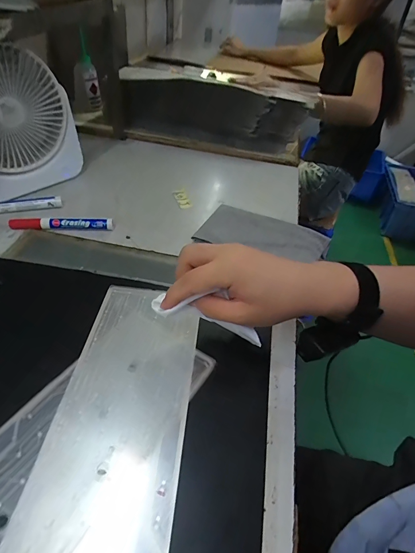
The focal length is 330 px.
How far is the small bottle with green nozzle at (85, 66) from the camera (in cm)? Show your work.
Edge pixels: (80, 27), (82, 113)
Actual size ≈ 21.4 cm
Size in pixels = √((82 - 80)² + (113 - 27)²) = 86 px
Distance from the camera = focal length × actual size / size in pixels = 330 × 21.4 / 86 = 82.1 cm
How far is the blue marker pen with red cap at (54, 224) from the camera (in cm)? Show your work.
Edge pixels: (8, 223), (113, 224)
Actual size ≈ 15.2 cm
Size in pixels = √((113 - 8)² + (224 - 223)²) = 105 px
Distance from the camera = focal length × actual size / size in pixels = 330 × 15.2 / 105 = 47.8 cm
